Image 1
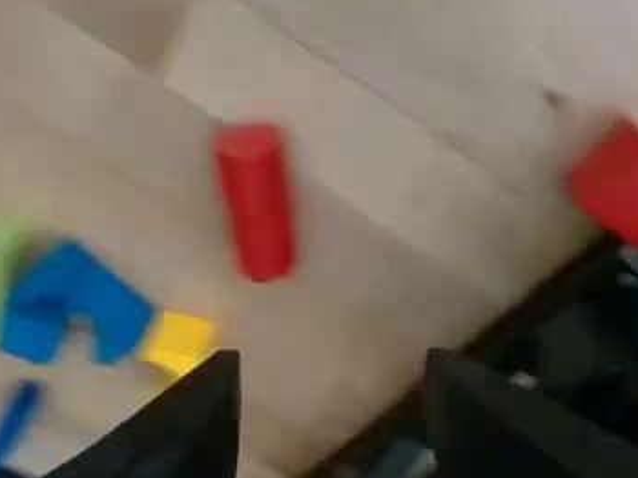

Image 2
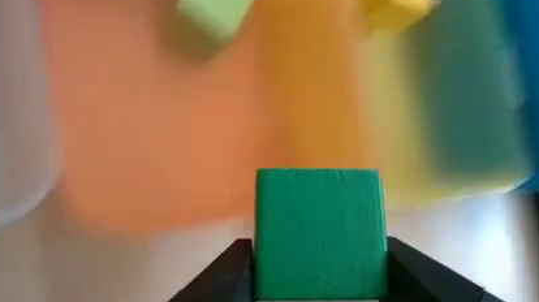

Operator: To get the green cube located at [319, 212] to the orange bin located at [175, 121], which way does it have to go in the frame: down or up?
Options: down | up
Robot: up
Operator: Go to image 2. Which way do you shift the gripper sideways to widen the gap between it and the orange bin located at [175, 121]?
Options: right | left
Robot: right
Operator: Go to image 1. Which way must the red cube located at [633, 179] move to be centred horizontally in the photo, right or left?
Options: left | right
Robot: left
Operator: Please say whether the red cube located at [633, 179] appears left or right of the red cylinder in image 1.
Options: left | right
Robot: right
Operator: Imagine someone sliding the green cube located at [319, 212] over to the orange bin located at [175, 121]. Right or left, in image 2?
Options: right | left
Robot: left
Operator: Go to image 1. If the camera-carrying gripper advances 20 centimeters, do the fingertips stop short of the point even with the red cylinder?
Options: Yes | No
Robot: No
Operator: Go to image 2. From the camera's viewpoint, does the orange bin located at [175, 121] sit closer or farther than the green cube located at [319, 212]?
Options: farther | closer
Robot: farther
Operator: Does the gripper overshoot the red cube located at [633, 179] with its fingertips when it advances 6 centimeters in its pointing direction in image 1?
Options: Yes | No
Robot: No
